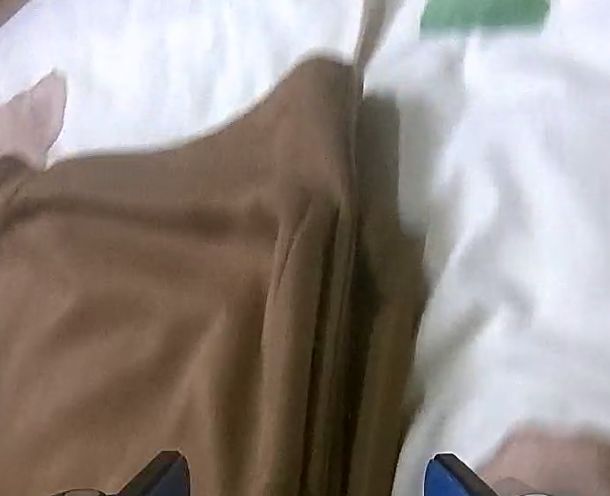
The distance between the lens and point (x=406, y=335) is 21.2 cm.
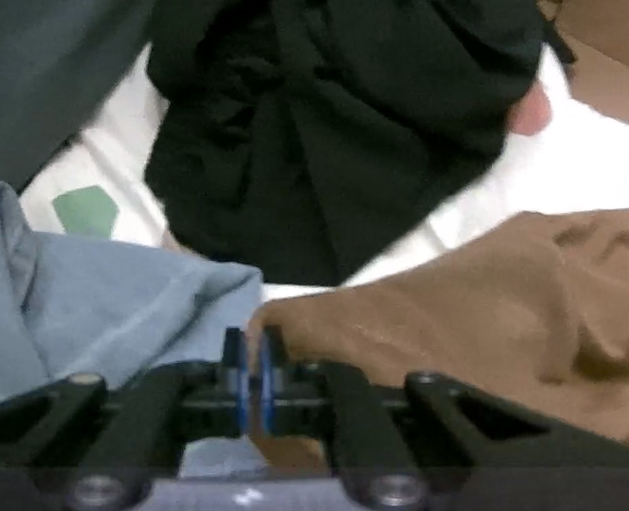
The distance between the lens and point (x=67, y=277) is 23.9 cm.
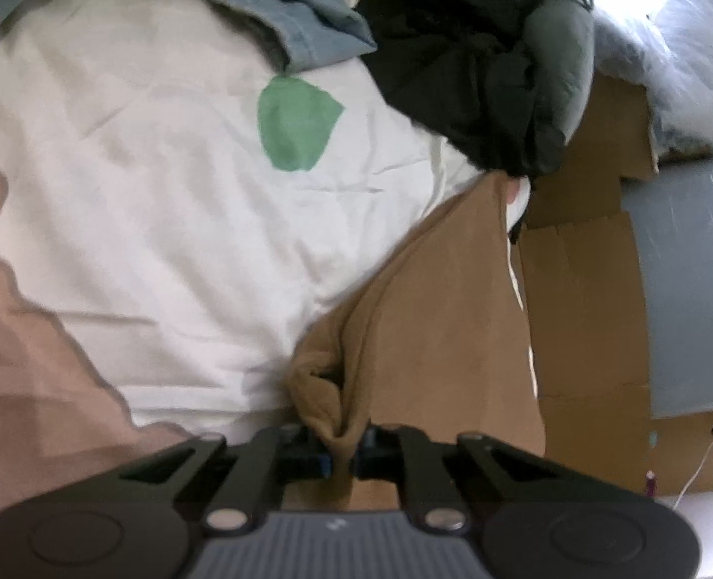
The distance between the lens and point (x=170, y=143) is 12.2 cm.
